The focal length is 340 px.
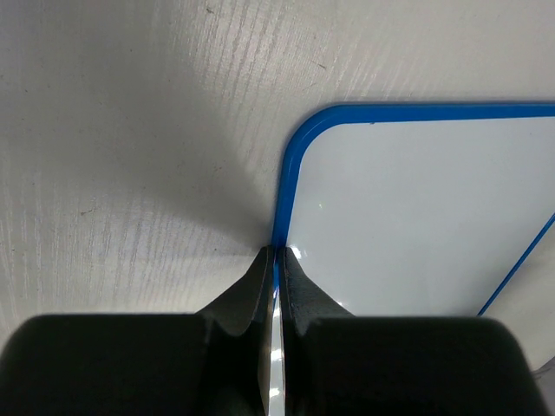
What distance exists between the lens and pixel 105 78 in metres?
0.090

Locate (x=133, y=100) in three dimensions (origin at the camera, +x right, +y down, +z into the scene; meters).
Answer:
(-0.041, -0.032, 0.095)

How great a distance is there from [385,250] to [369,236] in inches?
0.67

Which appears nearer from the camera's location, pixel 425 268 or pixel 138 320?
pixel 138 320

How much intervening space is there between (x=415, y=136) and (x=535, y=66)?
0.188 feet

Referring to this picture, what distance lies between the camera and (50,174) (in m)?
0.100

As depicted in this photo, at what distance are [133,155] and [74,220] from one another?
0.101 ft

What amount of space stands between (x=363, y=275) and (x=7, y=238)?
15.3cm

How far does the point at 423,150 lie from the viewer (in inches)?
5.63

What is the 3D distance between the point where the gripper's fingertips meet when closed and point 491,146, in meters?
0.111

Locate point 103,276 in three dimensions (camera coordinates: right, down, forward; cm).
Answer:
(-6.7, 2.4, 12.9)

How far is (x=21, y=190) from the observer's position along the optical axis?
0.099 meters

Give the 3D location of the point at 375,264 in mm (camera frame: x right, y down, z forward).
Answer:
(50, 27, 178)

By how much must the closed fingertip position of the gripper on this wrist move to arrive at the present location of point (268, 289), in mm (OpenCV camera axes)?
(-2, 5, -51)

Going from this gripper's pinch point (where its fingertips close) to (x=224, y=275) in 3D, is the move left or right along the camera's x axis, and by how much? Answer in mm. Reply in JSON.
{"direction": "left", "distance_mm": 23}

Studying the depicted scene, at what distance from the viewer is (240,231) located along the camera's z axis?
13.8 cm

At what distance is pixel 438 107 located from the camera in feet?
0.432

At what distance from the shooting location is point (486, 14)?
11.6 cm

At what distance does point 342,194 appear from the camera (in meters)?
0.142

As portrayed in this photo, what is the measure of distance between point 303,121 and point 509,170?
12.2 cm

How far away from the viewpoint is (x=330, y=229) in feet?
0.497

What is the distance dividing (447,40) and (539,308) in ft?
1.083

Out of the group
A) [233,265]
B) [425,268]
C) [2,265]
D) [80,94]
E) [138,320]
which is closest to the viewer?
[138,320]

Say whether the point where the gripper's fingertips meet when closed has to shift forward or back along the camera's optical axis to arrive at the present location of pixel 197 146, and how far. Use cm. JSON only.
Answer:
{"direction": "back", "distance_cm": 4.0}

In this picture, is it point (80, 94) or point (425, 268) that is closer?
point (80, 94)

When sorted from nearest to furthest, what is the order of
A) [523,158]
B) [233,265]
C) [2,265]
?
[2,265] < [233,265] < [523,158]

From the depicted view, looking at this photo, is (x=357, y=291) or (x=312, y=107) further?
(x=357, y=291)
